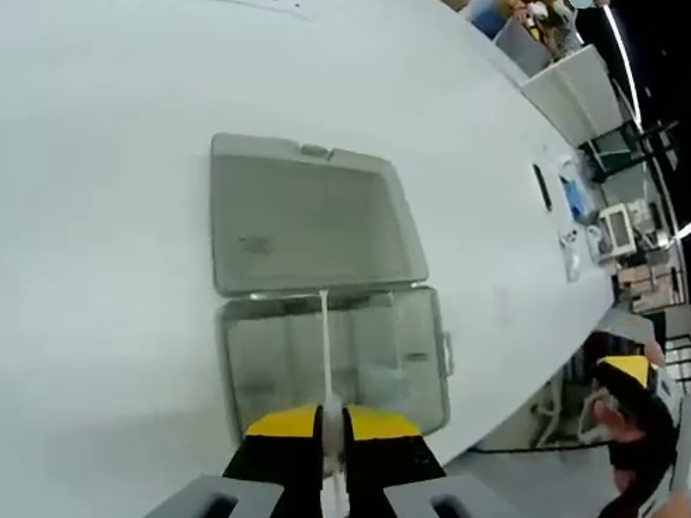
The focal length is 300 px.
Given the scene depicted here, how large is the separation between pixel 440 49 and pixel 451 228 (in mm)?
454

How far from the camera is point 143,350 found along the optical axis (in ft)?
0.49

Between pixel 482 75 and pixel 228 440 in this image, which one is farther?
pixel 482 75

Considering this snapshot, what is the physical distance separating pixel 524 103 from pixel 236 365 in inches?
43.20

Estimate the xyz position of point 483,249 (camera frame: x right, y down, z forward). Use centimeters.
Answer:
(18.2, -1.5, 36.3)

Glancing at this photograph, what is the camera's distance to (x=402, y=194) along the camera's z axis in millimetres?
264

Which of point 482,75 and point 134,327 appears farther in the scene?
point 482,75

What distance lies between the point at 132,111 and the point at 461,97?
512 mm

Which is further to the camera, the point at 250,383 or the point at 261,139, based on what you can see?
the point at 261,139

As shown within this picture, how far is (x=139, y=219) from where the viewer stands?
167 mm

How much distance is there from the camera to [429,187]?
0.33 meters

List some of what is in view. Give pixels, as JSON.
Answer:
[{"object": "white table", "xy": [49, 232]}, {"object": "thin white divider", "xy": [326, 351]}, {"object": "clear box", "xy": [407, 372]}]

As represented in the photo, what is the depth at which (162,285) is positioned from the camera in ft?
0.55

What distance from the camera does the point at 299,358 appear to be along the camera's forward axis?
20.6 cm

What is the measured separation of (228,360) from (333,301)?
0.10 metres

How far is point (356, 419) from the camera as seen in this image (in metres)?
0.09

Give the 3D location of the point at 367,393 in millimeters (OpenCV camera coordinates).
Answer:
(18, 107, 221)

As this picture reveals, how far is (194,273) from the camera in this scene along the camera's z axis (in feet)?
0.59
